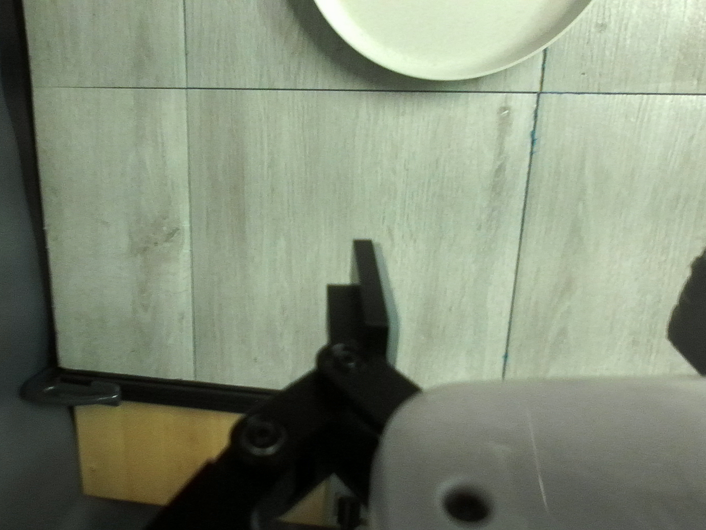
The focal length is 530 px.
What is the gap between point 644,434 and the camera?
0.249 feet

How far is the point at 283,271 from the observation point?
0.496 metres

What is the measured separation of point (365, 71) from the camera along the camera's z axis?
1.473ft

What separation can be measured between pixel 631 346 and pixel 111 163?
19.75 inches

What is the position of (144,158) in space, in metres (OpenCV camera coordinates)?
(-0.196, -0.100, 0.485)

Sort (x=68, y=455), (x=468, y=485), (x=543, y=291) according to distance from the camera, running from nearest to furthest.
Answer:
(x=468, y=485)
(x=543, y=291)
(x=68, y=455)

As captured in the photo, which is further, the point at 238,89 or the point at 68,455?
the point at 68,455

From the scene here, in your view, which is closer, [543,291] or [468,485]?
[468,485]

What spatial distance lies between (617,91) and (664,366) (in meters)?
0.240

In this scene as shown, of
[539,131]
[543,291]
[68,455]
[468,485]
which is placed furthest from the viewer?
[68,455]

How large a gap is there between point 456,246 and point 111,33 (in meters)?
0.364

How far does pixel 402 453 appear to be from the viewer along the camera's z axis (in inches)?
2.91

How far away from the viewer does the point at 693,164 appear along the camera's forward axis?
0.443m

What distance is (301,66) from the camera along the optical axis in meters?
0.452

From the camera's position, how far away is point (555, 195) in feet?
1.502

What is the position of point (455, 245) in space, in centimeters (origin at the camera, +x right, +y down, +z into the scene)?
(9.0, -1.7, 47.5)

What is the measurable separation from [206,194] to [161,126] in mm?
74

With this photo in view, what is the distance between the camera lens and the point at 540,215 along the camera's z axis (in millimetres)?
462

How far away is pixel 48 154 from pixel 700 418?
553mm

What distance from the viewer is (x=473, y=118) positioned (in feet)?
1.475

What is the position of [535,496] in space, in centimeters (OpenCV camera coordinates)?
(2.3, 2.9, 6.7)

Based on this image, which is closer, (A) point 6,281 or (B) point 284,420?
(B) point 284,420
